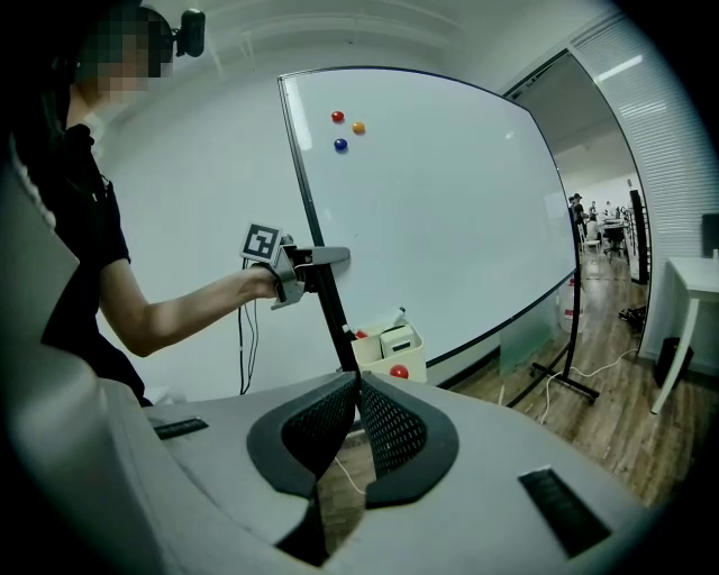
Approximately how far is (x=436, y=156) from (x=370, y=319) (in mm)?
410

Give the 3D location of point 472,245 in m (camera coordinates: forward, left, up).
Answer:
(0.359, -0.269, 0.093)

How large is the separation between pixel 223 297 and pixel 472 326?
53.3cm

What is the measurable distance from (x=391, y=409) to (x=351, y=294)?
261 millimetres

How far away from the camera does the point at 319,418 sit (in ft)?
0.23

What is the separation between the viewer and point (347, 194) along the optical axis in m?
0.31

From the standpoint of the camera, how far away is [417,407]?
0.210 feet

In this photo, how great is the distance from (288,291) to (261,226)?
0.12 metres

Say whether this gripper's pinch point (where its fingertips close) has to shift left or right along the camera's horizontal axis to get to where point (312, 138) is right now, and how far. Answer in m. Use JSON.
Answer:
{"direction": "left", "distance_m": 0.093}

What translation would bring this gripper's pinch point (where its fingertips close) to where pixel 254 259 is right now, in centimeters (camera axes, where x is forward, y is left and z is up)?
(14.3, 16.5, 9.2)

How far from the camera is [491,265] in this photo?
0.37m

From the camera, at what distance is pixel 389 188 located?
0.32 m

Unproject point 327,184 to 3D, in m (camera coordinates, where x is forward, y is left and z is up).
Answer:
(0.303, 0.064, 0.195)

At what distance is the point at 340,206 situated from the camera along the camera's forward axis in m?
0.31

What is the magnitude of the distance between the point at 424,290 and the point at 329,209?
9.94 inches

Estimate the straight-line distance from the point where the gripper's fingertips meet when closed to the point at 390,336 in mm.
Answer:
222

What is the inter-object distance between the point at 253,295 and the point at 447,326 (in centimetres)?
40.6

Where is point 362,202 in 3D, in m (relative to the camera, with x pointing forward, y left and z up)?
(0.316, -0.004, 0.161)

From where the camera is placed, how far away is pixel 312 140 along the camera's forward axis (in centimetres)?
28.9

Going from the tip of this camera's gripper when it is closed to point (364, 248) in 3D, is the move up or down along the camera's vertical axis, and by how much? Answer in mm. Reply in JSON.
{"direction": "up", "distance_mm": 121}

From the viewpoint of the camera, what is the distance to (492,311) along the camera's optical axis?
1.246ft

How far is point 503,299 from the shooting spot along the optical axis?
0.38 metres
